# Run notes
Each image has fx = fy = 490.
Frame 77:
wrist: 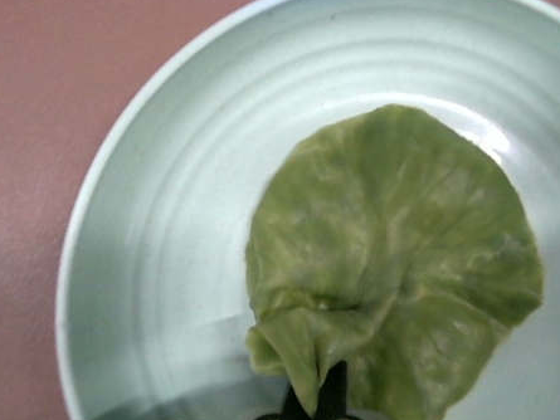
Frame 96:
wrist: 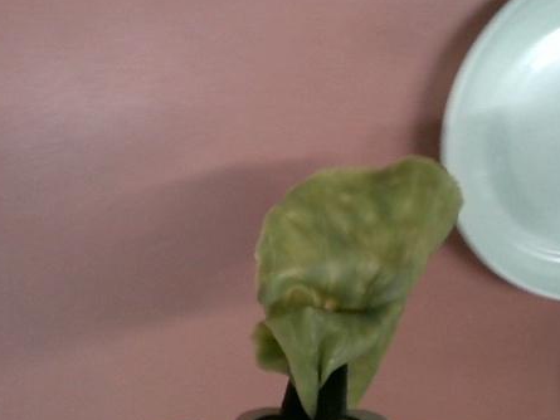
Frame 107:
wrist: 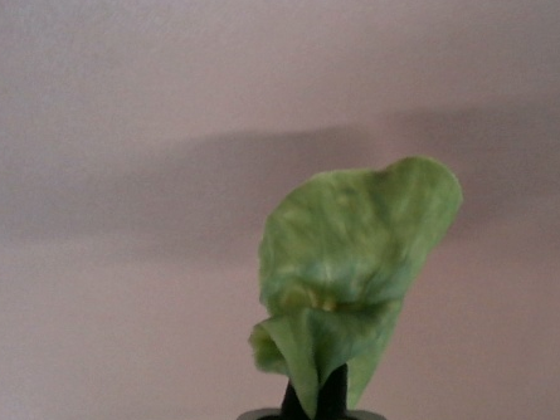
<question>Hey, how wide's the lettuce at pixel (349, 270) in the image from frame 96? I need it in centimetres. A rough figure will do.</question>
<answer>Around 5 centimeters.</answer>
